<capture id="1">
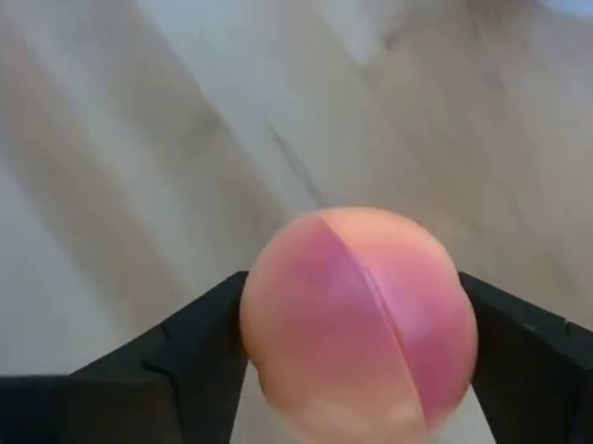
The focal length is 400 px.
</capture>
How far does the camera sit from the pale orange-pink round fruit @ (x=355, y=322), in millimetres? Approximately 74 mm.
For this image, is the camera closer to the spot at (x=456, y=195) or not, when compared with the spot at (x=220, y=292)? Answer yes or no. No
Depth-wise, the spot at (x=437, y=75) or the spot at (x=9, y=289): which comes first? The spot at (x=437, y=75), by the look of it.
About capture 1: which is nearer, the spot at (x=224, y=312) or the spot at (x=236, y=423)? Closer: the spot at (x=224, y=312)
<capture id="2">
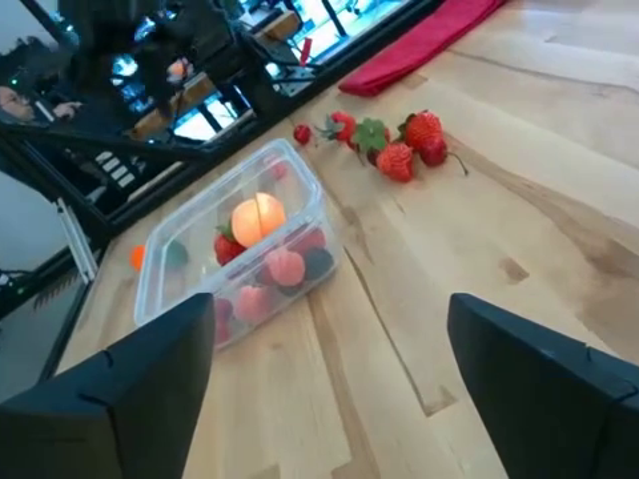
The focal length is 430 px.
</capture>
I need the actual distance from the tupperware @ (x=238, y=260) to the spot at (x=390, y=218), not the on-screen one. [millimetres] Looks like 128 mm.
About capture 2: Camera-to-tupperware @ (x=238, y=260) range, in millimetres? Somewhere near 297 mm.
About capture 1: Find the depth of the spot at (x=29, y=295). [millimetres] Around 152 mm.
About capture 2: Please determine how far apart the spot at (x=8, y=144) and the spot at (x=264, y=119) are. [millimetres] Around 377 mm.
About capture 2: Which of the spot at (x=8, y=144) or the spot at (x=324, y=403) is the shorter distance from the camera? It's the spot at (x=324, y=403).
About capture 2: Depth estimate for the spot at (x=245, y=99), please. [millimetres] I'd estimate 679 mm.
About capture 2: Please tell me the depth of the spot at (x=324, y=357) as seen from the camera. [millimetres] Somewhere near 283 mm.
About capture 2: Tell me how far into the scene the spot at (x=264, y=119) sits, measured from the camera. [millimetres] Close to 693 mm.
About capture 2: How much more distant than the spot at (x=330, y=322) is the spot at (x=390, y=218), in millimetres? Roughly 48 mm farther from the camera.
